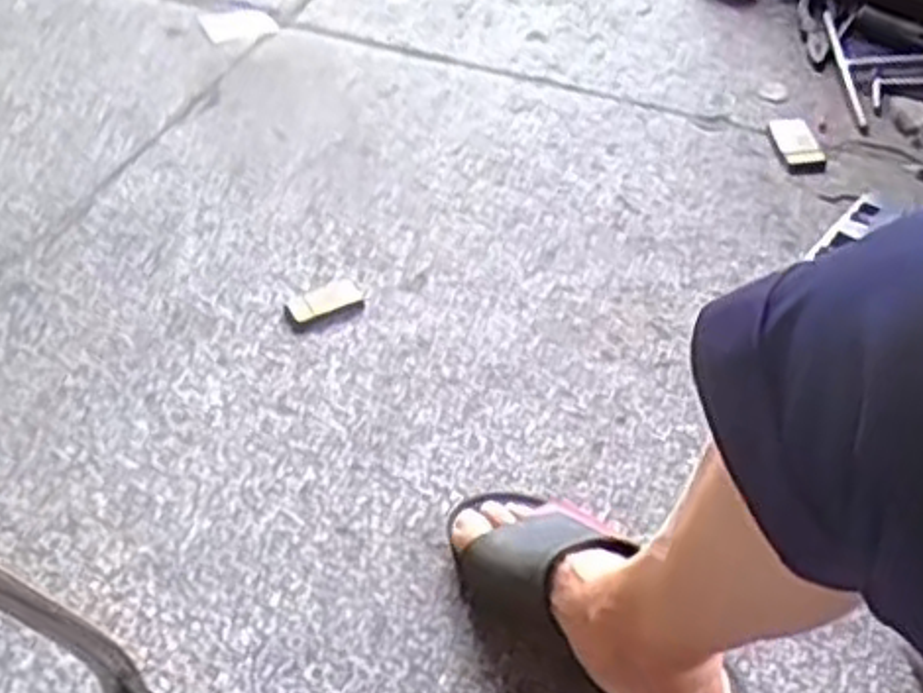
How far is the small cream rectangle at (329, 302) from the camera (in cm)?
94.4
